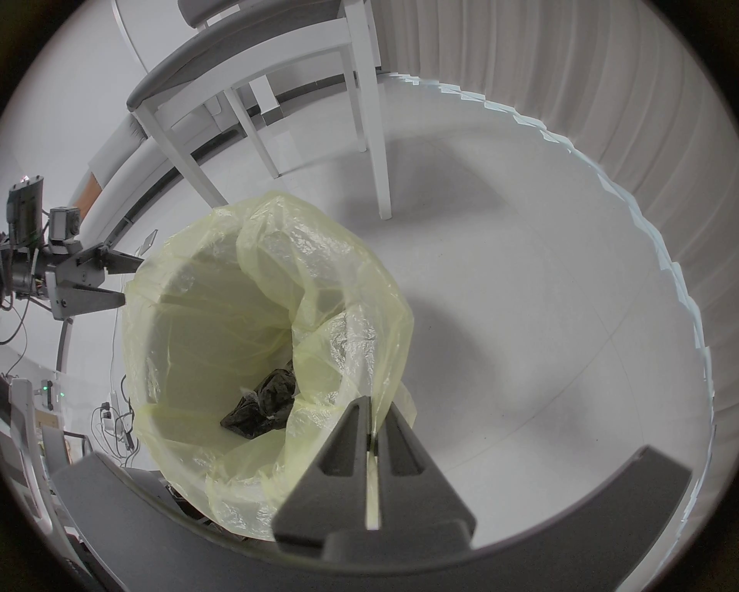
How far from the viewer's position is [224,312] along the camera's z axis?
188 mm

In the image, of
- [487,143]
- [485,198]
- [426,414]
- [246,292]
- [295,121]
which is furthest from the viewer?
[295,121]

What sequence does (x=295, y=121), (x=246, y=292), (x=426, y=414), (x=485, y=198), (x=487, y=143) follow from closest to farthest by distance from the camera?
1. (x=246, y=292)
2. (x=426, y=414)
3. (x=485, y=198)
4. (x=487, y=143)
5. (x=295, y=121)

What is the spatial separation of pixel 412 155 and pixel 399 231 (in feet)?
1.142

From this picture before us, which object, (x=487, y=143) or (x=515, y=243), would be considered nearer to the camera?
(x=515, y=243)

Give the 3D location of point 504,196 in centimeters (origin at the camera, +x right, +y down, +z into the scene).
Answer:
(36.4, -26.9, 44.0)

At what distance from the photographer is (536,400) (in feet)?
0.831

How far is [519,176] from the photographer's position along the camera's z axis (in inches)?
18.51

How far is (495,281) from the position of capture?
352 mm

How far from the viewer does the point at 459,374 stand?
0.978ft

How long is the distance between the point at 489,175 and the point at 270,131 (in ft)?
4.187

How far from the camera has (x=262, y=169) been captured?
69.8 centimetres

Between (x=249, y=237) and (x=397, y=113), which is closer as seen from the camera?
(x=249, y=237)

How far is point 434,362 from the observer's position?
314 mm

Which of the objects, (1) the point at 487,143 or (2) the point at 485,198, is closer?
(2) the point at 485,198

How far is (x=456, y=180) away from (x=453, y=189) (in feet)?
0.147

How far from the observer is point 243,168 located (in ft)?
2.473

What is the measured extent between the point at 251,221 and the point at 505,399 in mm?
414

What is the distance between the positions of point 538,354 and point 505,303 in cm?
11.3

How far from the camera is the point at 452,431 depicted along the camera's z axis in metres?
0.264

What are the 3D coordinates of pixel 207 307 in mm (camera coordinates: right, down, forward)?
(-166, 11, 170)

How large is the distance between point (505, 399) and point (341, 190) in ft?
2.029

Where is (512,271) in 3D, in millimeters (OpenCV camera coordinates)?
(293, -50, 354)
